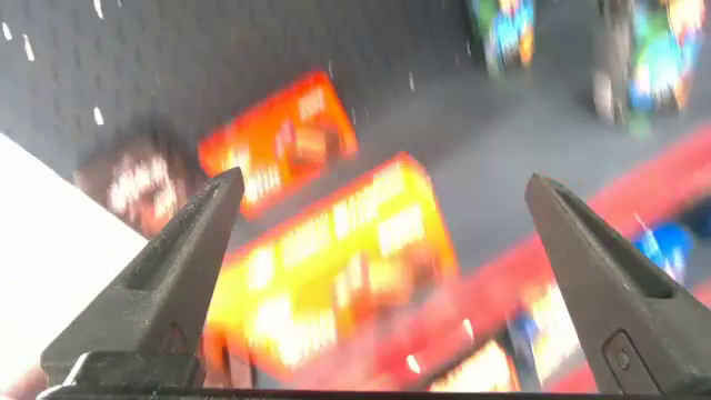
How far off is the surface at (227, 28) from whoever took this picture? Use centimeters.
40.2 cm
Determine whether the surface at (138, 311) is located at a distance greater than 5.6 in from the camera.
no
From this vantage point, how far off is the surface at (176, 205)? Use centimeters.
43.8 cm
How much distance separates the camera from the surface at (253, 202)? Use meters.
0.479 m
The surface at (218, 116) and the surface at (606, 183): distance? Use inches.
16.7 in
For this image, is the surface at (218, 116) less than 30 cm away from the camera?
no
